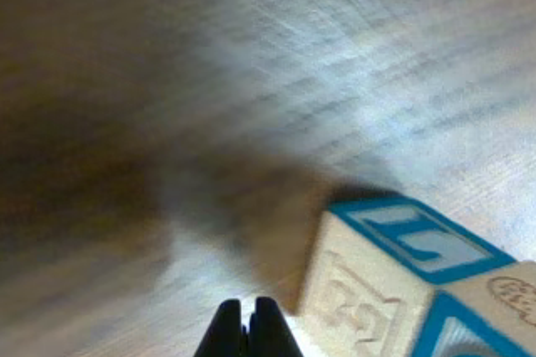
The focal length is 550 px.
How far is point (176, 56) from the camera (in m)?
0.09
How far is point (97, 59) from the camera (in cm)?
7.9
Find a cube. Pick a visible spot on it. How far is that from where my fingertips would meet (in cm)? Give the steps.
Where the fingertips would meet: pixel (247, 327), depth ≈ 9.5 cm
Cube: pixel (394, 250), depth ≈ 10.5 cm
Forward = object depth - fingertip depth = 10.5 - 9.5 = 1.0 cm
Right of the fingertips ≈ 2.8 cm
Down from the fingertips ≈ -1.1 cm
Distance = sqrt(forward^2 + right^2 + down^2) = sqrt(1.0^2 + 2.8^2 + (-1.1)^2) = 3.2 cm
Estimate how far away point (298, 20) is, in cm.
9.7
